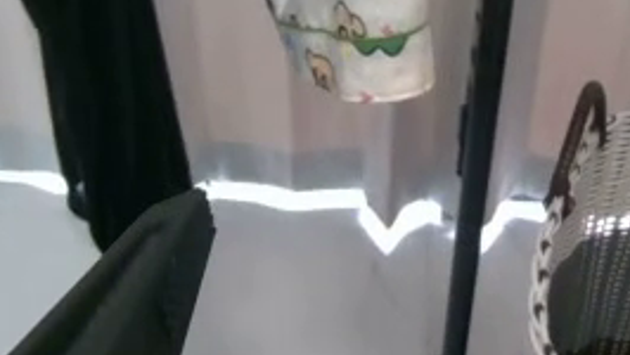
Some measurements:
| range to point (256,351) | 3.6 ft |
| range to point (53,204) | 4.6 ft |
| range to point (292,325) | 3.8 ft |
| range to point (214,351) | 3.6 ft |
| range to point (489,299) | 4.0 ft |
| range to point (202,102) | 4.6 ft |
